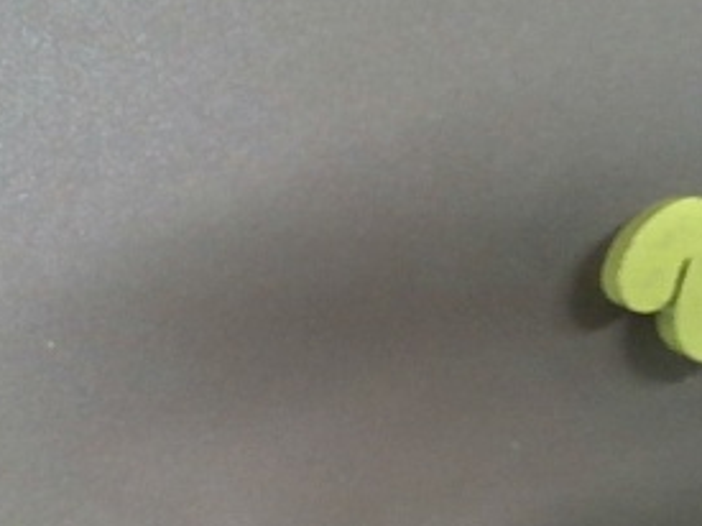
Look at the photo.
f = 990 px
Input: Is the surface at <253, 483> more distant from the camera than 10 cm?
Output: Yes.
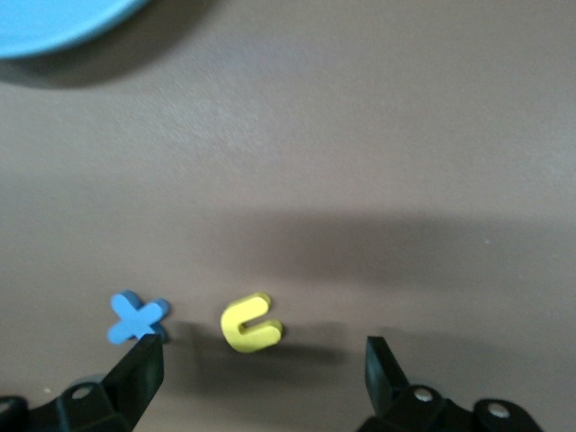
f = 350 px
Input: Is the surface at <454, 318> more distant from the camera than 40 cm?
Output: No.
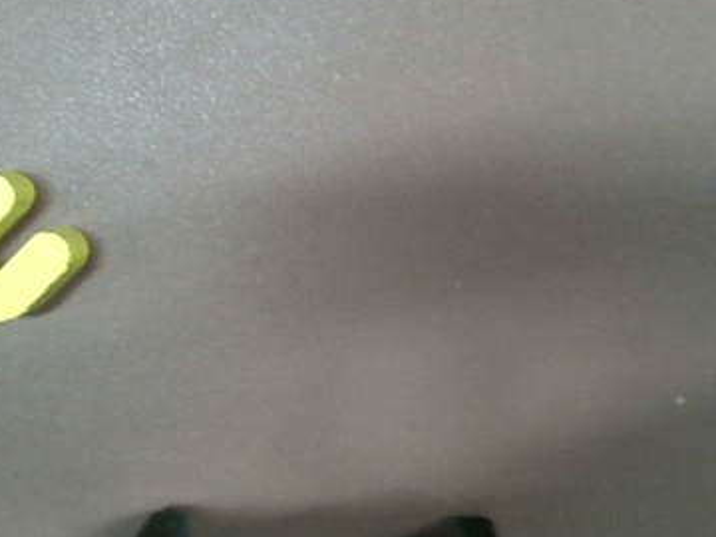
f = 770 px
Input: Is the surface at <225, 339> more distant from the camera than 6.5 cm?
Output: Yes.
